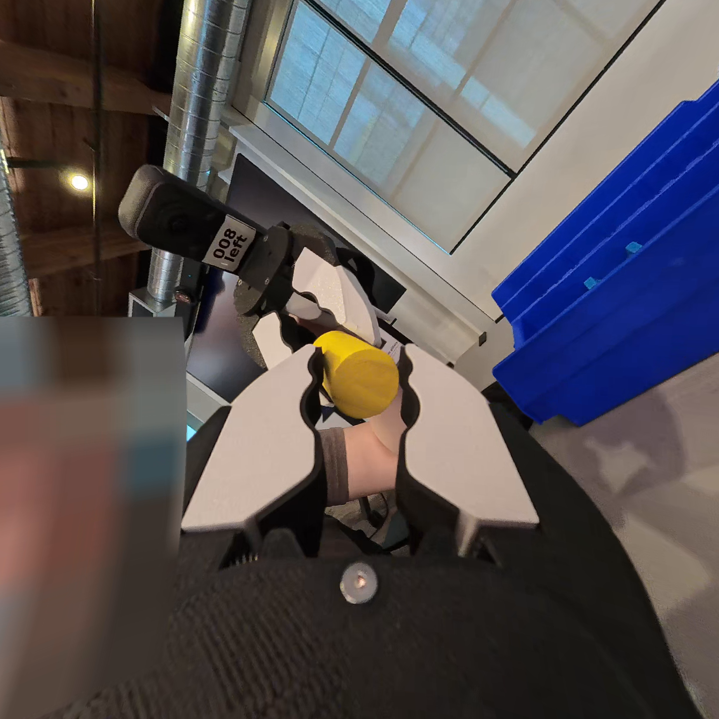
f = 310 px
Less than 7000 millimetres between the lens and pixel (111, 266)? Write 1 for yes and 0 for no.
1
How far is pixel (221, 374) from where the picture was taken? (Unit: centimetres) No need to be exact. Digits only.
233
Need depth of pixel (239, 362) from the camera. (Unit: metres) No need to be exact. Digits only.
2.26
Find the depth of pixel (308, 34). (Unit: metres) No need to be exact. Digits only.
2.39
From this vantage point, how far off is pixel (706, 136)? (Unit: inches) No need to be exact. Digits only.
12
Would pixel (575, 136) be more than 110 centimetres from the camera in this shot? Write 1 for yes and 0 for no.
1
